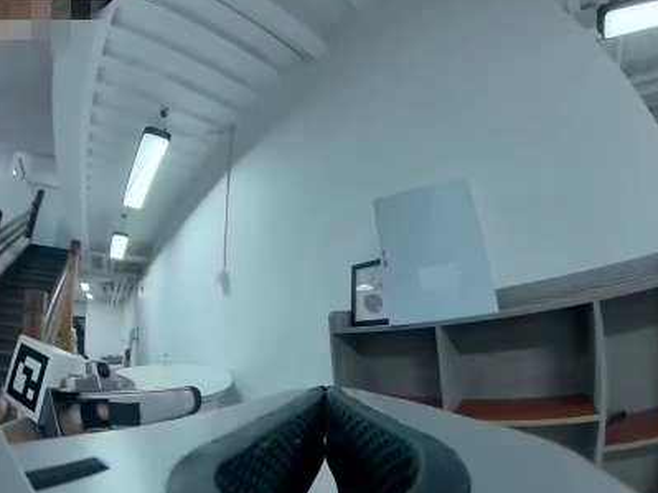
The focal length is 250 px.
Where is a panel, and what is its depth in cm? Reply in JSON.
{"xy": [432, 253], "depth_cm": 54.7}
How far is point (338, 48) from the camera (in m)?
1.068
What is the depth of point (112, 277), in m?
4.031
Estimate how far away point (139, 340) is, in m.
4.001
